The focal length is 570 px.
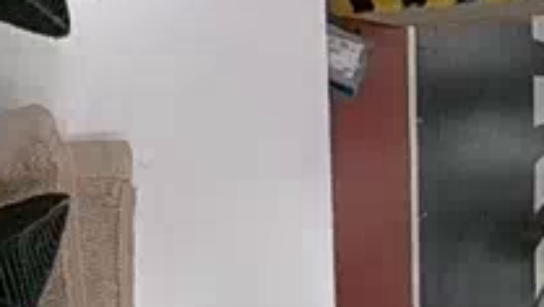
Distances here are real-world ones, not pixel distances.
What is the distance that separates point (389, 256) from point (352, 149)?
655 mm

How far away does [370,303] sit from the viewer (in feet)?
8.333

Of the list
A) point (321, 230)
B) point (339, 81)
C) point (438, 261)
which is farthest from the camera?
point (438, 261)

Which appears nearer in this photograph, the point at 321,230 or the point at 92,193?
the point at 92,193

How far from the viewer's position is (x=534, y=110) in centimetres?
596.7

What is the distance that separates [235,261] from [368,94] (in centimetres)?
220.3

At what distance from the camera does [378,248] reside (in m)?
2.602

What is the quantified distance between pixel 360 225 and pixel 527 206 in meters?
3.895

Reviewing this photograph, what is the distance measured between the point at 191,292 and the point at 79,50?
13.8 cm

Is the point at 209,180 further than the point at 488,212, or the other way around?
the point at 488,212

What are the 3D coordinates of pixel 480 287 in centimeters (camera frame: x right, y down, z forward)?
(152.8, 97.8, 421.0)

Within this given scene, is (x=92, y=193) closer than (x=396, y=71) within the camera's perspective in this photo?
Yes

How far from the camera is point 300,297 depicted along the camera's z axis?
1.264 feet

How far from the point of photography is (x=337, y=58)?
192.3 cm

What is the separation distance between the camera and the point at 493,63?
4.398 meters

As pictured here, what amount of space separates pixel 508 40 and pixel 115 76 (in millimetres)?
5174

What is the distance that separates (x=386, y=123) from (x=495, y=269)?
2591mm

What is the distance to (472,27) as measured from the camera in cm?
386.7

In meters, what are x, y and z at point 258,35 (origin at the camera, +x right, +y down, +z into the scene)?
(-0.008, -0.071, 0.334)

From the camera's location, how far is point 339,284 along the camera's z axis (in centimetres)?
227.7

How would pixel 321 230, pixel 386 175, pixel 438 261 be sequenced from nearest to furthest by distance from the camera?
1. pixel 321 230
2. pixel 386 175
3. pixel 438 261

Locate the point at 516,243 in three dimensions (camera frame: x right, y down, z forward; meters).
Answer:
(2.260, 0.823, 5.273)

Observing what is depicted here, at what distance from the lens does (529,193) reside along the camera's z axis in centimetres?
583.1
